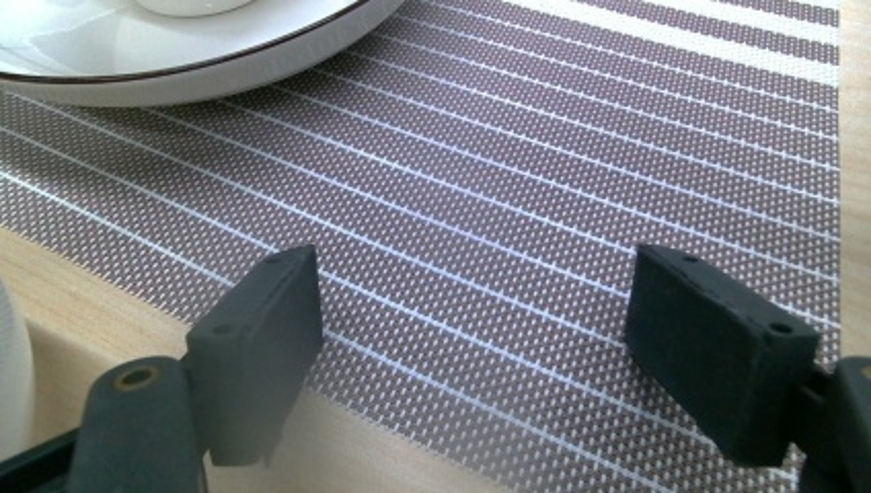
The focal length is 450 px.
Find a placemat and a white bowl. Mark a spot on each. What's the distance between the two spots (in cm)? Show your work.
Placemat: at (531, 134), depth ≈ 13.6 cm
White bowl: at (91, 52), depth ≈ 14.6 cm
Gap in the image plane ≈ 14.5 cm
Depth gap = 14.6 − 13.6 = 1.0 cm
Total distance = √(gap in the image plane² + depth gap²) = √(14.5² + 1.0²) = 14.5 cm
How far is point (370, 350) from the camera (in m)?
0.10
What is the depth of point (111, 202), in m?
0.12
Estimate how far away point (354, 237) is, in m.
0.12
